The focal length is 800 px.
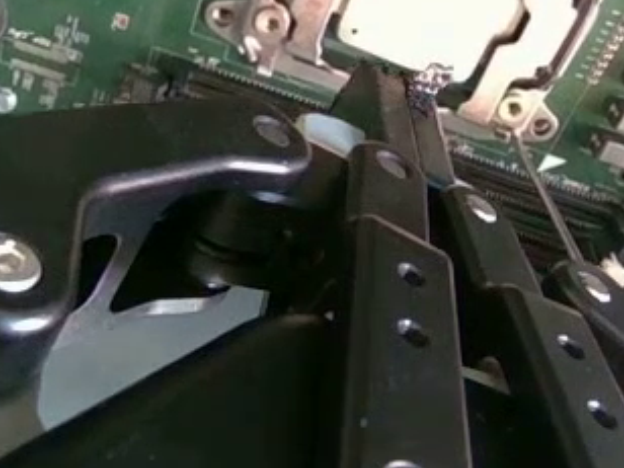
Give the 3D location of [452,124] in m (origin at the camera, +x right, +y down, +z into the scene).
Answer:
(0.040, -0.031, 0.225)

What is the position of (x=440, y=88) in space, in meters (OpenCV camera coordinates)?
(0.034, -0.039, 0.212)

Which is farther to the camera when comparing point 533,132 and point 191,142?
point 533,132

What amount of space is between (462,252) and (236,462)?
0.053 meters

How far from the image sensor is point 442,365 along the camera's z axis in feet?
0.267

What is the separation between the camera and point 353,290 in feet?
0.287

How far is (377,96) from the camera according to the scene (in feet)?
0.476

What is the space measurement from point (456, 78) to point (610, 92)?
0.045 m

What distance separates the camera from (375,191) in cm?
11.2

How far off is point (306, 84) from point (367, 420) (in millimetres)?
160

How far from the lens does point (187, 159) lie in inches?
3.86

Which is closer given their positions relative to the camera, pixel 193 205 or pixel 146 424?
pixel 146 424

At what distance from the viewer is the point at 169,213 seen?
10.7 cm

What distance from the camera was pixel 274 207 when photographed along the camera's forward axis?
0.109m

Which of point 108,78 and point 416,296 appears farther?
point 108,78

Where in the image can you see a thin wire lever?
(556,215)

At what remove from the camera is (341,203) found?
0.362 feet

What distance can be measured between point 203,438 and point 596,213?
7.74 inches
